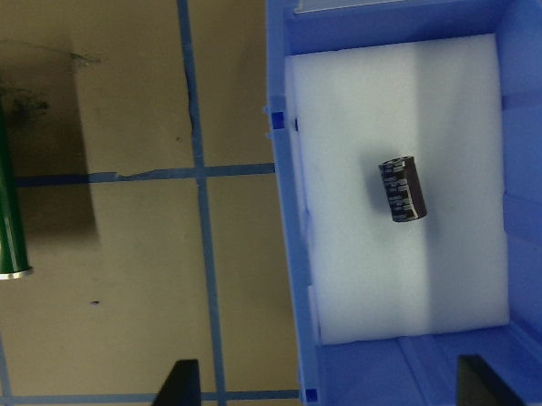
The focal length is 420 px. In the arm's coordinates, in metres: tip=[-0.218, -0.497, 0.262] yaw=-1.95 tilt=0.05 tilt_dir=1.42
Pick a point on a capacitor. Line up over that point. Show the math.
Capacitor: at (399, 176)
Spot straight below the gripper: (320, 244)
Error right in the image ≈ 0.068 m
Error up in the image ≈ 0.065 m
Image right, in the arm's axes = (cos(yaw), sin(yaw)) = (cos(-1.95), sin(-1.95)) = (-0.370, -0.929)
Image up, in the arm's axes = (-sin(yaw), cos(yaw)) = (0.929, -0.370)
Move = error right × image right + error up × image up = 0.068 × (-0.370, -0.929) + 0.065 × (0.929, -0.370) = (0.035, -0.087) m
Target = tip + move = (-0.218, -0.497) + (0.035, -0.087) = (-0.183, -0.584) m
Distance to move = √(0.035² + (-0.087)²) = 0.094 m
Lined up to begin with (within 0.02 m)? 0.094 ≥ 0.02, so no
